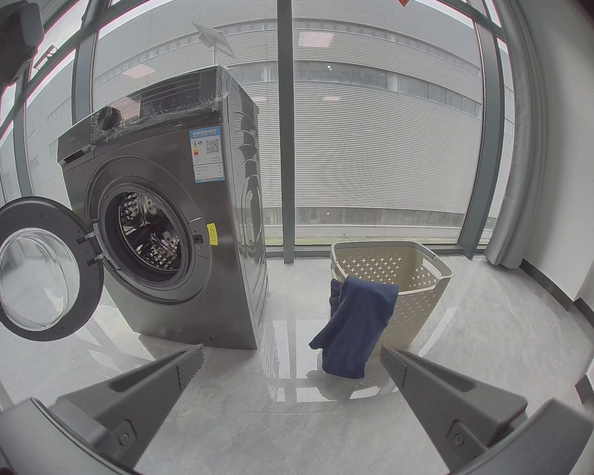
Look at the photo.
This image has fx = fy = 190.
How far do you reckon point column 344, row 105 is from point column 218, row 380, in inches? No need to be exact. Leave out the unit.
57
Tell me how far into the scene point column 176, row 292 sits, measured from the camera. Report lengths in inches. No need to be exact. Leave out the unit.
20
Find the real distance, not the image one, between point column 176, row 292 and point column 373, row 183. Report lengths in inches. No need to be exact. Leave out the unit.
48
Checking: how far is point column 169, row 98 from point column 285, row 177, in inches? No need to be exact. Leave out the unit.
29
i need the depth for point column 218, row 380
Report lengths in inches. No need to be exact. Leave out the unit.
20
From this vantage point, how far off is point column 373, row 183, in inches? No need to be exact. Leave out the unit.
46
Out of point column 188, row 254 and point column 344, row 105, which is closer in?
point column 188, row 254
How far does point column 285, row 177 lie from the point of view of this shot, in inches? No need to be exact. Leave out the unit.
39
